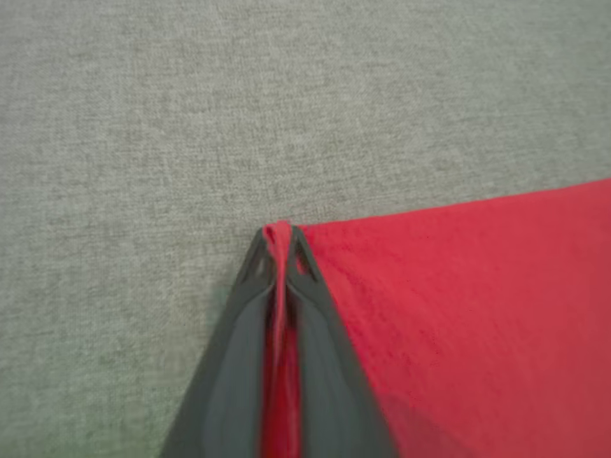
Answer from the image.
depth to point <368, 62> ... 12 cm.
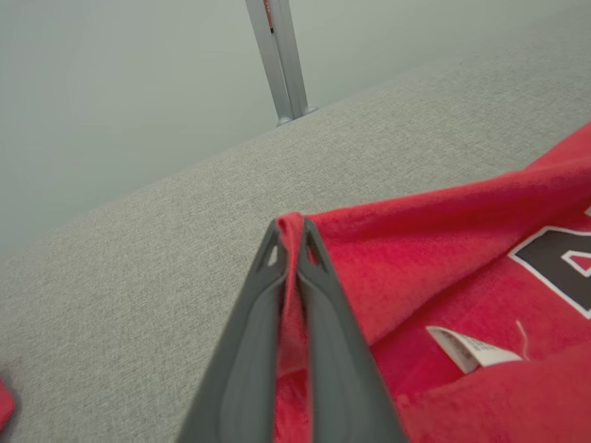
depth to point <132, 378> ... 16 cm.
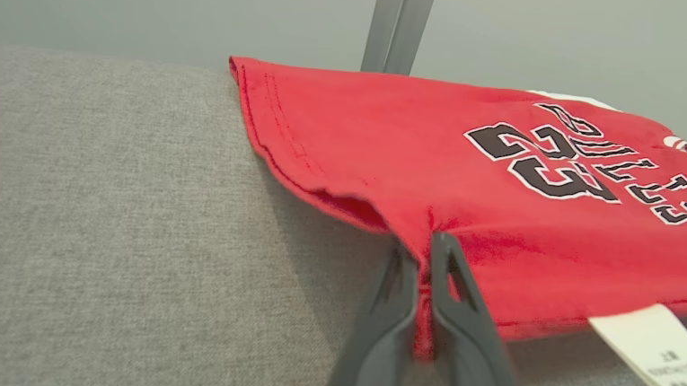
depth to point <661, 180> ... 28 cm.
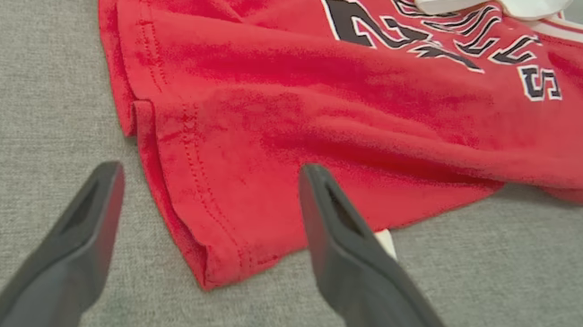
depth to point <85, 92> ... 19 cm.
